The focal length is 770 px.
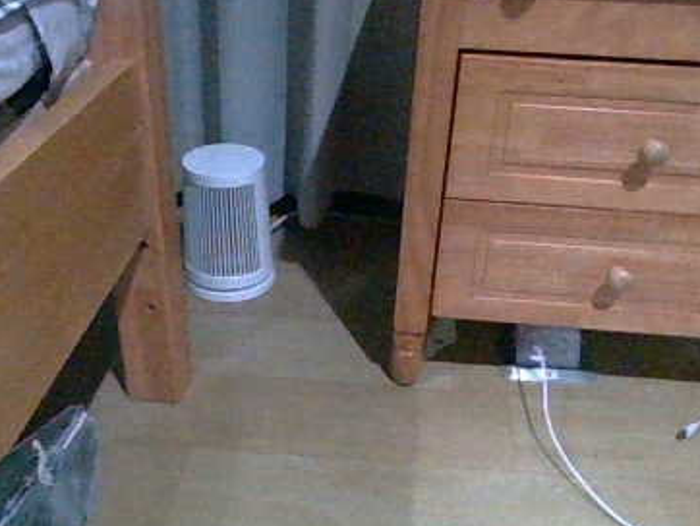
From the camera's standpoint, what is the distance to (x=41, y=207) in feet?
1.599

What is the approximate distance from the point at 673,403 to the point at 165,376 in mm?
582

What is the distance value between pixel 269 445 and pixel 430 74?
1.376ft

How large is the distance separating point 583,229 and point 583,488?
264 mm

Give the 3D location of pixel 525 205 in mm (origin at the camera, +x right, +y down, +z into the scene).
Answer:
(179, -58, 795)

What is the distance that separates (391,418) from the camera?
0.867 meters

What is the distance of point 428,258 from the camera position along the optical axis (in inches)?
32.90

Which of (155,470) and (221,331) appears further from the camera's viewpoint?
(221,331)

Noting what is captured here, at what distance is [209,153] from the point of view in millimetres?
1022

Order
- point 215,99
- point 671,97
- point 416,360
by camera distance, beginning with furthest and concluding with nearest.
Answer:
point 215,99
point 416,360
point 671,97

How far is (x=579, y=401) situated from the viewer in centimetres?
89.4

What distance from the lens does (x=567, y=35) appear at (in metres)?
0.702

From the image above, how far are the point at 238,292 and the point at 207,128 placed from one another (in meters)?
0.272

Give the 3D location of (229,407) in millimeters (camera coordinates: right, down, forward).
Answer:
(-138, 165, 877)

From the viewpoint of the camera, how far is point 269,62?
42.27 inches

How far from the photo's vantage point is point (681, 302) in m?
0.832

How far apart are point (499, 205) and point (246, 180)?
0.332 metres

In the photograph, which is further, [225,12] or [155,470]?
[225,12]

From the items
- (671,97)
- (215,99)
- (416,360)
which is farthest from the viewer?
(215,99)

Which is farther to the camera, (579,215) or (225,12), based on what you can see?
(225,12)

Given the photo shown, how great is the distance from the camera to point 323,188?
1.155 metres

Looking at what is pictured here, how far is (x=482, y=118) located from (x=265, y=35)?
0.419 metres

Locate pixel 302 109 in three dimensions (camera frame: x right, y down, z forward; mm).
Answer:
(-68, -218, 1100)
